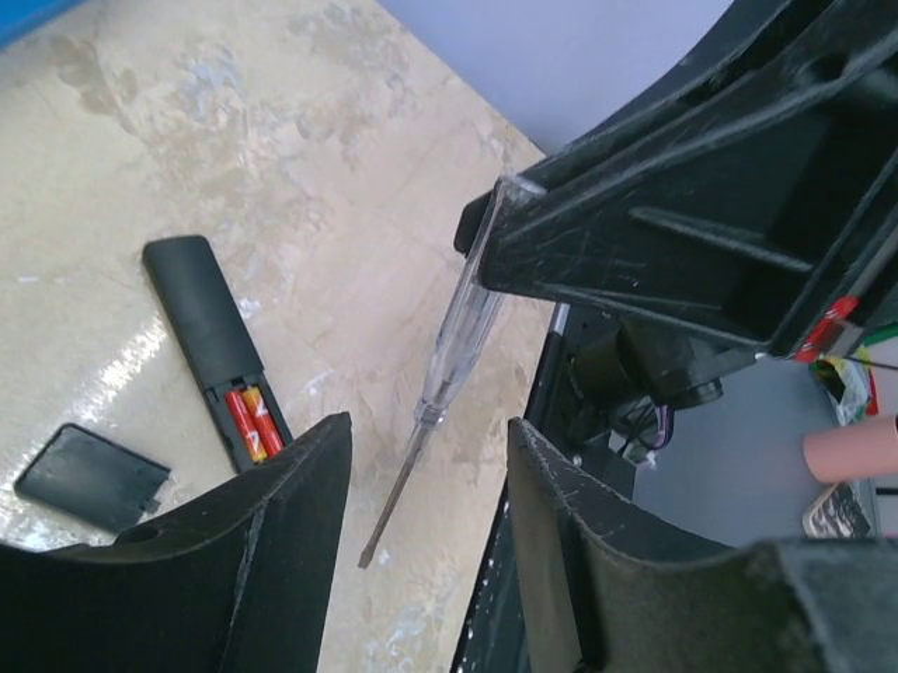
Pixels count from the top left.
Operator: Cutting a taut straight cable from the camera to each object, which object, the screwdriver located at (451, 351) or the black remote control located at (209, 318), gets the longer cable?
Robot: the black remote control
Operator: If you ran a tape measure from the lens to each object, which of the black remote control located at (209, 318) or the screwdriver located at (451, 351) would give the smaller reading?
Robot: the screwdriver
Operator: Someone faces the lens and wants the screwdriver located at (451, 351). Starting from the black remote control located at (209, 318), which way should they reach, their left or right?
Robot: left
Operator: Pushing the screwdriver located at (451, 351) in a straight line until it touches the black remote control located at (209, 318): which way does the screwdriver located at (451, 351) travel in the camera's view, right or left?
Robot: left
